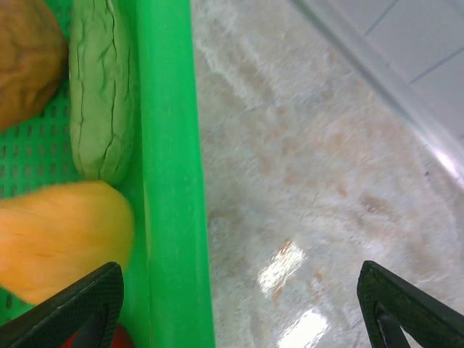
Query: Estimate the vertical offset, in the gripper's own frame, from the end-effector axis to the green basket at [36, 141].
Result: up: 2 cm
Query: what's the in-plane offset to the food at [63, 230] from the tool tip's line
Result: left: 7 cm, then up: 0 cm
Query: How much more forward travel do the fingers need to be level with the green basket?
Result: 9 cm
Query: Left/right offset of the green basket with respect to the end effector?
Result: left: 12 cm
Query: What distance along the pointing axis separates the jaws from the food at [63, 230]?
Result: 2 cm
